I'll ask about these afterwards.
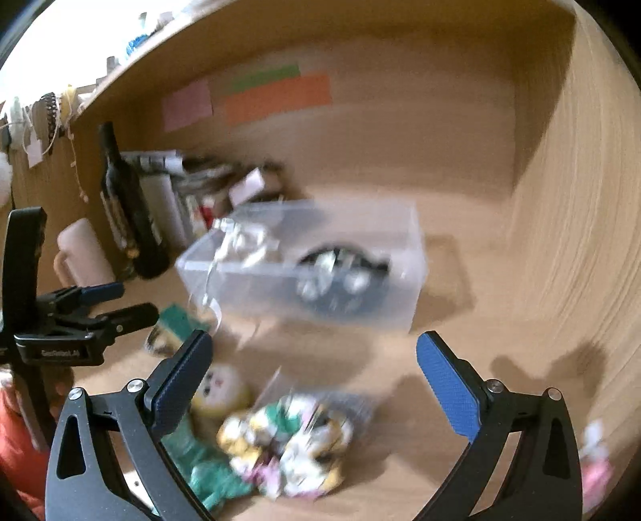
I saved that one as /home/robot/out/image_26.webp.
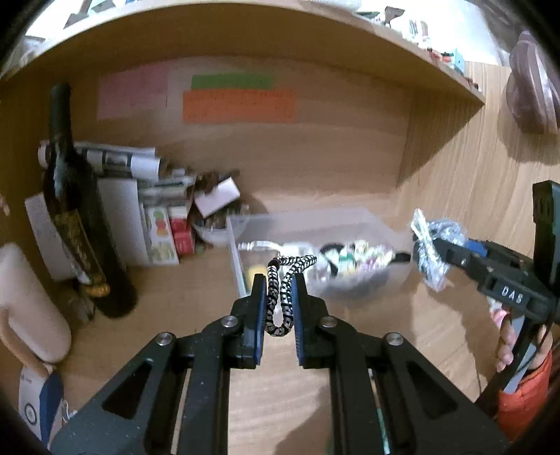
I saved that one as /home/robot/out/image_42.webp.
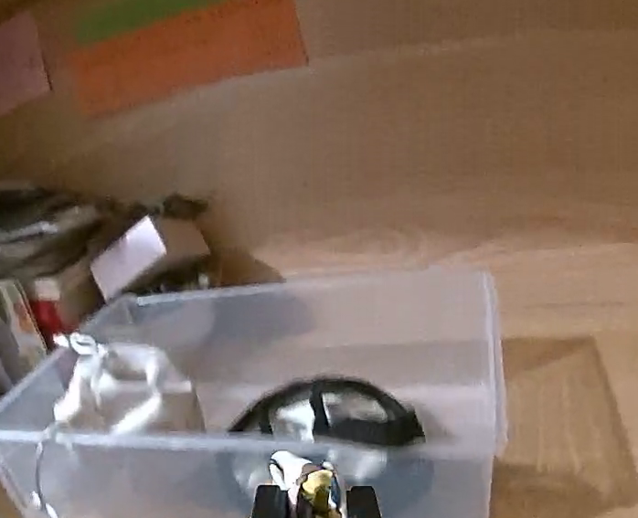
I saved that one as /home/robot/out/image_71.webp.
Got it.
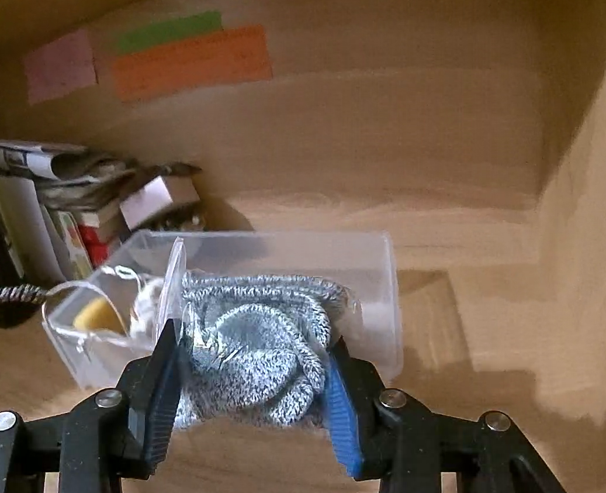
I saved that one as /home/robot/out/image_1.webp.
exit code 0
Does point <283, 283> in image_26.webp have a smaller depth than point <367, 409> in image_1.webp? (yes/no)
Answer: no
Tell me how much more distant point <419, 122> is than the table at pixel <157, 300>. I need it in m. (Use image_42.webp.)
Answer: 0.140 m
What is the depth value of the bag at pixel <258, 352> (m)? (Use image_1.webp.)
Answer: 0.101 m
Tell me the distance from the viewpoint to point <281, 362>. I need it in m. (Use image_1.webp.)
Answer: 0.097 m
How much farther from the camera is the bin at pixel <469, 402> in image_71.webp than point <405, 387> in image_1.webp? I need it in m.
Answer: 0.069 m
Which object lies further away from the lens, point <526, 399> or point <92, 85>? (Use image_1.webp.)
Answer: point <92, 85>
